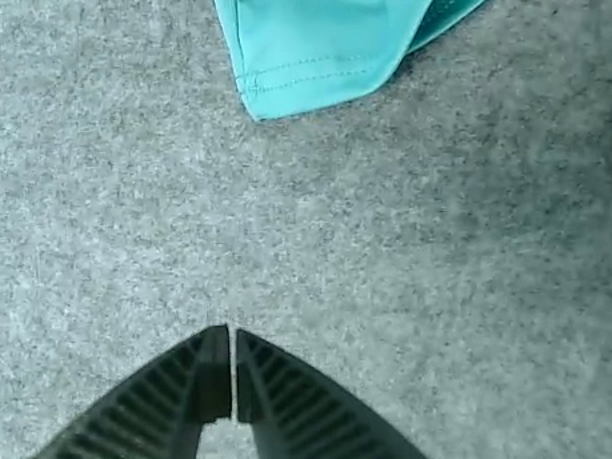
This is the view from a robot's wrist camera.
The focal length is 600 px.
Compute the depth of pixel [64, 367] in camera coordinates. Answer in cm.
25.5 cm.

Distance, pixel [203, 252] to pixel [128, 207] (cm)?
3.8 cm.

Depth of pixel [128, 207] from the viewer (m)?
0.249 m.

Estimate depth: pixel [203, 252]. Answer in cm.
24.2 cm.

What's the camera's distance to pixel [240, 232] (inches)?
9.4 in.

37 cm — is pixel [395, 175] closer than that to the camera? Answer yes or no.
Yes.

